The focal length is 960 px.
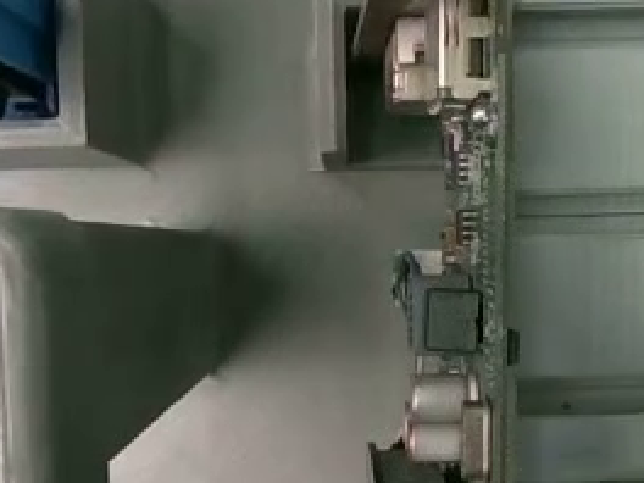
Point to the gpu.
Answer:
(459, 274)

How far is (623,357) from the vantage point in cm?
20.6

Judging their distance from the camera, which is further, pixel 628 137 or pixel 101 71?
pixel 628 137

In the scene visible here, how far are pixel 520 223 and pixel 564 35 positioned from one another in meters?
0.041

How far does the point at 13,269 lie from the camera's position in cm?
6.5

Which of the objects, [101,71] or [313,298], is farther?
[313,298]

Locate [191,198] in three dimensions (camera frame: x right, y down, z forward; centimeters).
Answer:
(-2.7, -0.9, 20.6)

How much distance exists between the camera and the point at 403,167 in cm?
20.0

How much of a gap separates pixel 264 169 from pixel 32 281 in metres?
0.140

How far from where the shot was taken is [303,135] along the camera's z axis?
20.5 cm

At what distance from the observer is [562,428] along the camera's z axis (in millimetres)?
207

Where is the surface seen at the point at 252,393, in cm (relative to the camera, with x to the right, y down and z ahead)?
(-1.5, 3.3, 20.5)

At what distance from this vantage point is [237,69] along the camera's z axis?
0.674 ft

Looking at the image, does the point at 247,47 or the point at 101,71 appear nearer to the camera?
the point at 101,71

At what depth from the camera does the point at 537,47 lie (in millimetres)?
206

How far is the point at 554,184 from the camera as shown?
0.206m

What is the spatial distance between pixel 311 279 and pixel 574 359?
0.060 m

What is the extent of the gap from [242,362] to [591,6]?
10.6 cm
